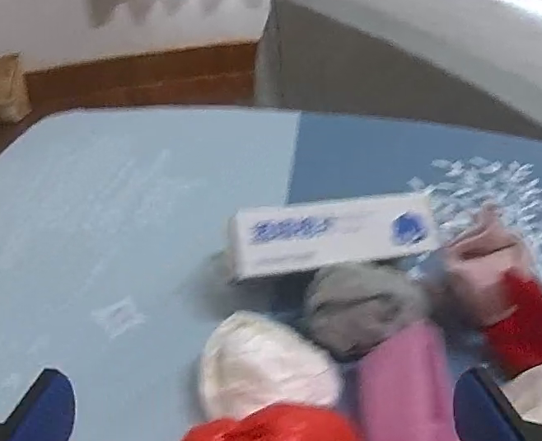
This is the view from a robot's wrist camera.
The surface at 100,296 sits 269 mm from the camera.
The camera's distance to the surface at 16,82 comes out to 1772 mm.
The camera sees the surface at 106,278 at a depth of 283 mm.
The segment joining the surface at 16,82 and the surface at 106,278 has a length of 1840 mm.
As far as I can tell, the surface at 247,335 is 196 mm from the camera.
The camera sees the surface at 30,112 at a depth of 1893 mm.
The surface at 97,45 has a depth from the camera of 1930 mm.
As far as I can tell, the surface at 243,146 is 421 mm from the camera.
